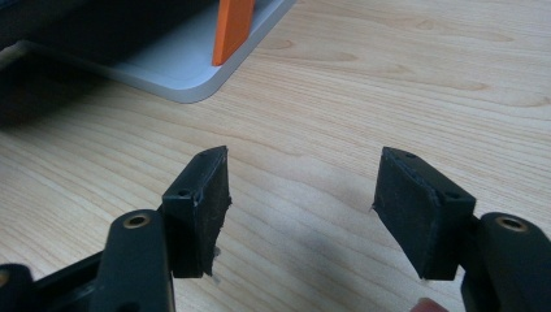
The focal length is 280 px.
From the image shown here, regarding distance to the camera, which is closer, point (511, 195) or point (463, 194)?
point (463, 194)

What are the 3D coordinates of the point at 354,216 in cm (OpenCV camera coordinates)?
(3.8, 2.9, 13.6)

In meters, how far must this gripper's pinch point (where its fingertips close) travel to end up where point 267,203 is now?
0.039

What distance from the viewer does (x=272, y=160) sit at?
0.159 metres

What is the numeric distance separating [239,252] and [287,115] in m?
0.088

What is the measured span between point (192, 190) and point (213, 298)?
0.240ft

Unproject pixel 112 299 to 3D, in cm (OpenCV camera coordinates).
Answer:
(-2.6, 2.3, 4.5)

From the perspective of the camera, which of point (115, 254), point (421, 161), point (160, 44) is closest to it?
point (115, 254)

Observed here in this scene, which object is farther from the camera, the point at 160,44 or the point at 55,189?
the point at 160,44

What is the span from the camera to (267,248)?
131 mm

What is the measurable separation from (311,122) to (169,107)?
96mm

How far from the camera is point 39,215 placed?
0.152 m

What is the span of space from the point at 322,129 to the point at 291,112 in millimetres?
24

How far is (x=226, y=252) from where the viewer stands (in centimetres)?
13.1

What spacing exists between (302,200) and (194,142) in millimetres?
76

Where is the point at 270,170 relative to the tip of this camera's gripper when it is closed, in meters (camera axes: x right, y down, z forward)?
(-0.011, 0.002, 0.043)

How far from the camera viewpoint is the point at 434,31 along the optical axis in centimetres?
21.5

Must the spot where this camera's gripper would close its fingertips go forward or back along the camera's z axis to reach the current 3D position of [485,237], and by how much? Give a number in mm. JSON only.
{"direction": "back", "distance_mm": 51}

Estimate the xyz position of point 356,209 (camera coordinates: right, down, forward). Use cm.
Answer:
(4.0, 2.7, 13.8)

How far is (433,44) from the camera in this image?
206 millimetres

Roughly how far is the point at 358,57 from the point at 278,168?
4.27 inches

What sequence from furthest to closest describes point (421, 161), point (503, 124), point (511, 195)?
point (503, 124) > point (511, 195) > point (421, 161)

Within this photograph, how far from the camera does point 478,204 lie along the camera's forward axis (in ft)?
0.441

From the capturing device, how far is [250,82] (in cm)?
19.8

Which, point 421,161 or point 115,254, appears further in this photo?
point 421,161

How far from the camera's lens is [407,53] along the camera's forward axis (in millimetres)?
202

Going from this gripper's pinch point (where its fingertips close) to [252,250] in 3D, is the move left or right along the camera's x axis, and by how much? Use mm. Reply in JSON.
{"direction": "left", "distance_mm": 19}
